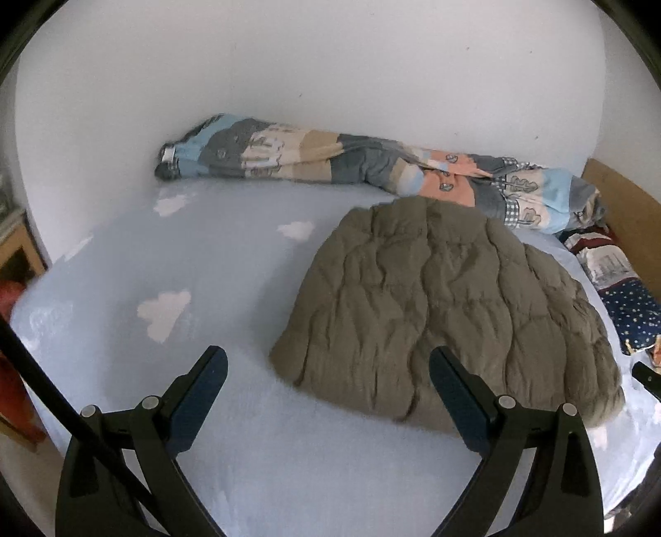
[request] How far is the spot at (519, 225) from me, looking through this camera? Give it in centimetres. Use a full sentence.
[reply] The distance between the lens and the spot at (519, 225) is 63.7 cm.
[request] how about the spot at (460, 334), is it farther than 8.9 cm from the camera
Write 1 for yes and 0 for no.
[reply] 1
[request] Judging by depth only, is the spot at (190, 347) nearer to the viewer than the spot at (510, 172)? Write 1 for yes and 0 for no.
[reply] 1
